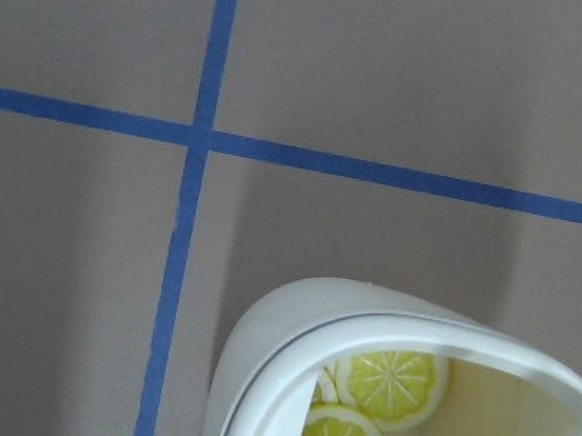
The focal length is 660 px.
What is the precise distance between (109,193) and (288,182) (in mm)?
88

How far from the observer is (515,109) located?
344 millimetres

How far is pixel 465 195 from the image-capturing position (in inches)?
13.49

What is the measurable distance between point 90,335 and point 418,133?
0.627 feet

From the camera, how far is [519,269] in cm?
34.9

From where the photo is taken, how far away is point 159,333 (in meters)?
0.325

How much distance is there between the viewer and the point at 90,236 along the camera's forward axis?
0.317 m

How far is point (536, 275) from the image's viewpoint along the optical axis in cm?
35.1

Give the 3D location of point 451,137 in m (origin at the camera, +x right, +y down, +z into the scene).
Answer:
(0.079, -0.039, 0.340)

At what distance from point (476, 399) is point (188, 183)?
175 mm

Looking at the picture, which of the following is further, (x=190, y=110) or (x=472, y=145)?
(x=472, y=145)

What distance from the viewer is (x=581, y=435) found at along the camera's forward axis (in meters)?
0.215

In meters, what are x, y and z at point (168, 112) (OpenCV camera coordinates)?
(-0.060, -0.051, 0.320)

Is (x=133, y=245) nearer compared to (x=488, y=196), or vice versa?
(x=133, y=245)

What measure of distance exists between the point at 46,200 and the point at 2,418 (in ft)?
0.368

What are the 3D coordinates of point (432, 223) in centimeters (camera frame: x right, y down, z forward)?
(7.1, 0.3, 34.1)

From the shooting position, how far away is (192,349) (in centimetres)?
32.7

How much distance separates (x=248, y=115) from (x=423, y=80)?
8.8cm

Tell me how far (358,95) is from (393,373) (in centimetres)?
14.0

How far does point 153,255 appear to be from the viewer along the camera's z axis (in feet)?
1.057
